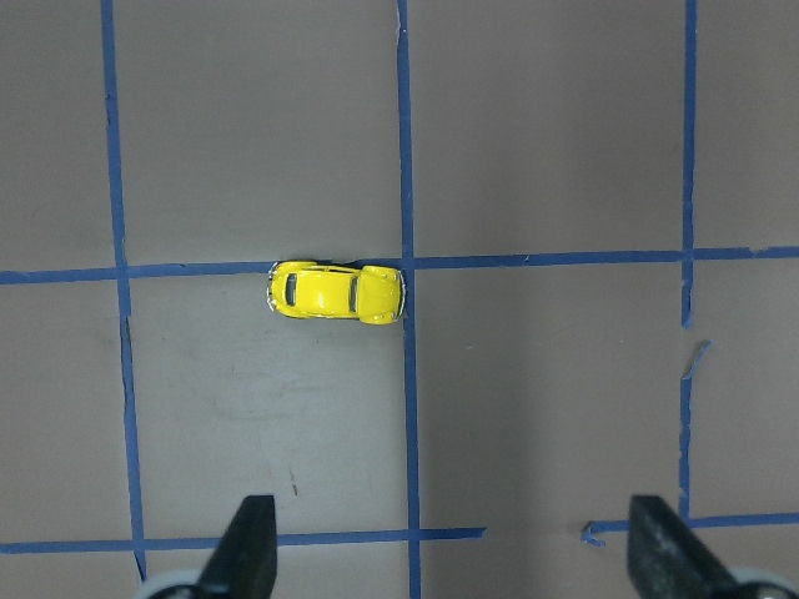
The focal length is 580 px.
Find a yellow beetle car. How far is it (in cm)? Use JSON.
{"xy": [303, 290], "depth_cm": 45.8}
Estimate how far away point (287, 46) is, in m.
0.478
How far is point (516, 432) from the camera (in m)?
0.508
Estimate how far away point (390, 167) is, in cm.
48.8
